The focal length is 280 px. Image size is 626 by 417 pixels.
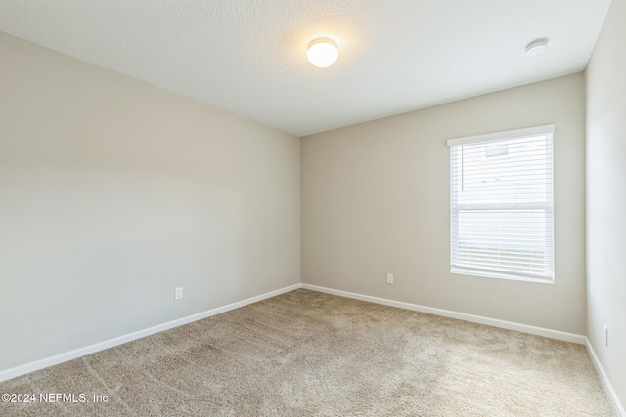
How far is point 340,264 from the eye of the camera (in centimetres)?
418

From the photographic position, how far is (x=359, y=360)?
229cm

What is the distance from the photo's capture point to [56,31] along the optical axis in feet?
6.61

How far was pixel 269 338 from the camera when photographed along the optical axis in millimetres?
2711

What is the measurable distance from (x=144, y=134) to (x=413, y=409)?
320 centimetres

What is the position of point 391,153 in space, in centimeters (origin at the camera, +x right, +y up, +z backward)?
(104, 72, -368)

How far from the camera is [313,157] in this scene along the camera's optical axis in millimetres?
4512

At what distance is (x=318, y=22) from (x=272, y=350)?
103 inches

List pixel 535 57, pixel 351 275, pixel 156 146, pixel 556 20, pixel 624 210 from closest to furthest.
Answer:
pixel 624 210 < pixel 556 20 < pixel 535 57 < pixel 156 146 < pixel 351 275

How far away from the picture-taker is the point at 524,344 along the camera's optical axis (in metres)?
2.54

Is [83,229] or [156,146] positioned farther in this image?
[156,146]

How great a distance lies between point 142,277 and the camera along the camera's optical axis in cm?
273

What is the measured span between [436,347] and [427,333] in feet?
0.94

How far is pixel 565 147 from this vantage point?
2.60 m

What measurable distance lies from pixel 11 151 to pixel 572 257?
4.72m

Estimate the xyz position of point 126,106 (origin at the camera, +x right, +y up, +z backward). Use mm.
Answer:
(-1764, 963, -2639)

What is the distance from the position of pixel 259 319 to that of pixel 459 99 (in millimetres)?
3376

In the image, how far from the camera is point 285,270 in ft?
14.3

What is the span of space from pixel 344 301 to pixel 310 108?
8.59 feet

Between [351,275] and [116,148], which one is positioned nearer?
[116,148]

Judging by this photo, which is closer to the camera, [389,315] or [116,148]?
[116,148]

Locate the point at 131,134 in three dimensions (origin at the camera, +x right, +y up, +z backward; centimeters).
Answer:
(-174, 71, -268)

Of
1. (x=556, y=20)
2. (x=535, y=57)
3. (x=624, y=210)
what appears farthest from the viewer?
(x=535, y=57)
